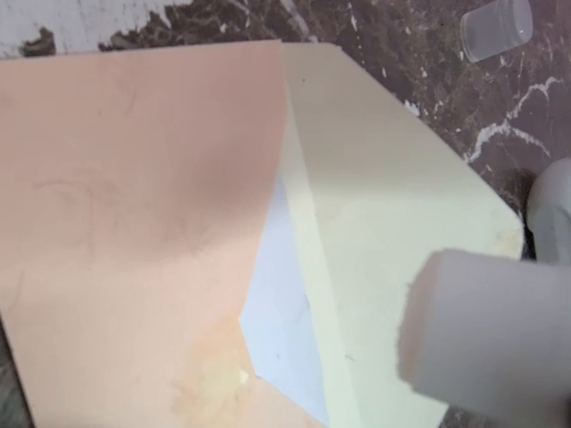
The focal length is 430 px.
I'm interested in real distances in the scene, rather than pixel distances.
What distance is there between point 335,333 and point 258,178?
0.060m

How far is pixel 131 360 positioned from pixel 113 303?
0.014 meters

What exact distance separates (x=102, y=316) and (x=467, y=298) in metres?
0.069

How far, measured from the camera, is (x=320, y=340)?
155 mm

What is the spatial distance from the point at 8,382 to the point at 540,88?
417 millimetres

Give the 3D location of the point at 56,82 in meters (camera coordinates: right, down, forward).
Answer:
(-0.051, -0.029, 0.090)

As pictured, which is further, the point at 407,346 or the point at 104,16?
the point at 104,16

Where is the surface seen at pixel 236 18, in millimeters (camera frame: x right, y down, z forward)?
(-17, -57, 144)

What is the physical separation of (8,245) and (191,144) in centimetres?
5.8

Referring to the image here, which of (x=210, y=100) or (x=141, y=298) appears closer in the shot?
(x=141, y=298)

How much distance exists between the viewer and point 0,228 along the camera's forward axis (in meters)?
0.076

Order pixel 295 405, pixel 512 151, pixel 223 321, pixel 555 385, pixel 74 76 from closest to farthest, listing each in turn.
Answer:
pixel 555 385
pixel 74 76
pixel 223 321
pixel 295 405
pixel 512 151

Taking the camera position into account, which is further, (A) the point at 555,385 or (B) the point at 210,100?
(B) the point at 210,100

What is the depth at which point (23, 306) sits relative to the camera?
77 mm

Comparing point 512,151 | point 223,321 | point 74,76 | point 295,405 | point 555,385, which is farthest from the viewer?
point 512,151

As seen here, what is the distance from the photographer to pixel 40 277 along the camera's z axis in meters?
0.081

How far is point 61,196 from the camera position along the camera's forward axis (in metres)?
0.087

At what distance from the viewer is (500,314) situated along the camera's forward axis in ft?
0.236

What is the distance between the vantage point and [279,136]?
15.1 cm

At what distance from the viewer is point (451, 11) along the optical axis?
0.932ft

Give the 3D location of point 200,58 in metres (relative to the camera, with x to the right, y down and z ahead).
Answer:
(-0.025, -0.042, 0.128)

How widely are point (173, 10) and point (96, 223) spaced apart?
0.208ft

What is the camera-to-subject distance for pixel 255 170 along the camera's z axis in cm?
13.9
